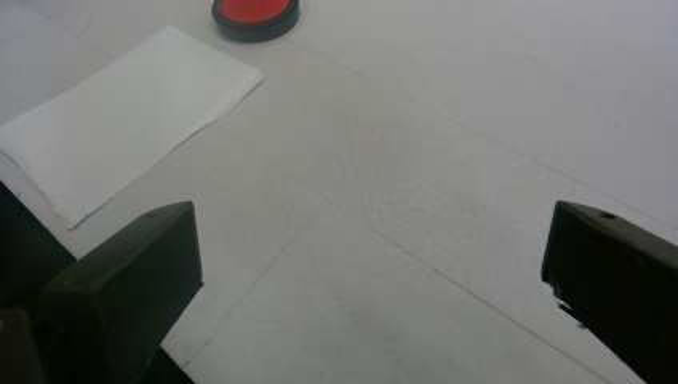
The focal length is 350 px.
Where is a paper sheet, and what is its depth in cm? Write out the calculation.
Location: (85, 143)
Endpoints: (33, 180), (208, 48)
Size in the image = √((208 − 33)² + (180 − 48)²) = 219 px
Real size ≈ 14.6 cm
Distance from the camera = focal length × real size ÷ size in the image = 350 × 14.6 ÷ 219 = 23.3 cm
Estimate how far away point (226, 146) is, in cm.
21.9
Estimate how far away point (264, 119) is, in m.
0.229
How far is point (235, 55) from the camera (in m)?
0.261
